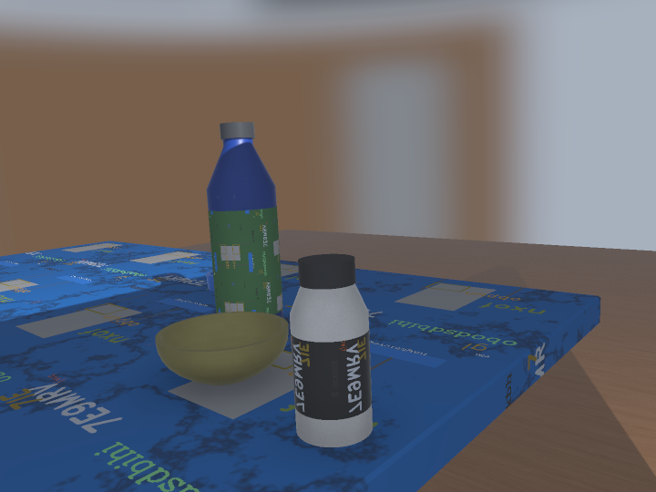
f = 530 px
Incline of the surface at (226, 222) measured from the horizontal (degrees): 90
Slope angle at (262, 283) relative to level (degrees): 90
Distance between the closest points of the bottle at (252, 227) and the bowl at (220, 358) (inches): 1.5
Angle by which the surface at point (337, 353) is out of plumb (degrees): 0
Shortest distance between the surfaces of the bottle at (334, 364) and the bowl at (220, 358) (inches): 1.9
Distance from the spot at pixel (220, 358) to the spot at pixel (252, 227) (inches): 5.8
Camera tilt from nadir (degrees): 81
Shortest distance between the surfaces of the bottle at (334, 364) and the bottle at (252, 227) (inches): 6.4
